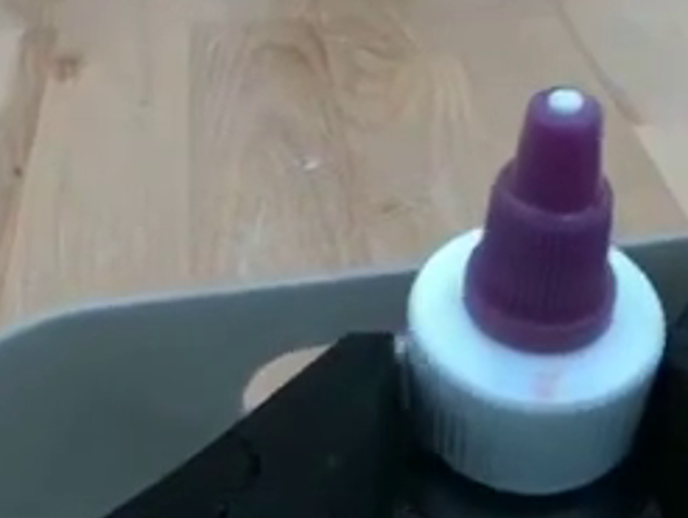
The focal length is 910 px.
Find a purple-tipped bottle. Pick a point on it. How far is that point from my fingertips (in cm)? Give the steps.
Where the fingertips would meet: pixel (521, 358), depth ≈ 10.9 cm
Purple-tipped bottle: pixel (535, 312), depth ≈ 8.7 cm
Forward = object depth - fingertip depth = 8.7 - 10.9 = -2.2 cm
Right of the fingertips ≈ -0.1 cm
Down from the fingertips ≈ -0.8 cm
Distance = √(forward² + right² + down²) = √((-2.2)² + (-0.1)² + (-0.8)²) = 2.3 cm
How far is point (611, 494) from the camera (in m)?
0.097
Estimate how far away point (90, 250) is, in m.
0.237
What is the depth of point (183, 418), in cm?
13.3
